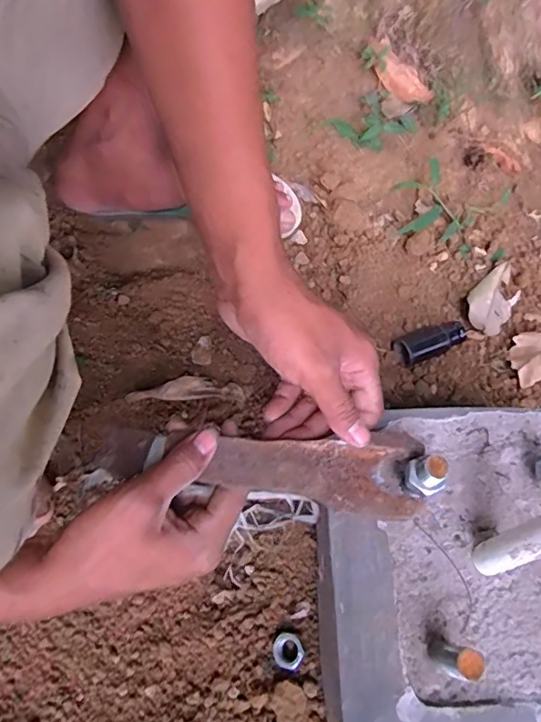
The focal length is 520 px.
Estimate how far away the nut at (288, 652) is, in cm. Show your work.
Opposite edges: (288, 632), (288, 672)
Actual size ≈ 3.1 cm
Size in pixels = 672 − 632 = 40 px
Depth = focal length × actual size ÷ size in pixels = 520 × 3.1 ÷ 40 = 40.3 cm
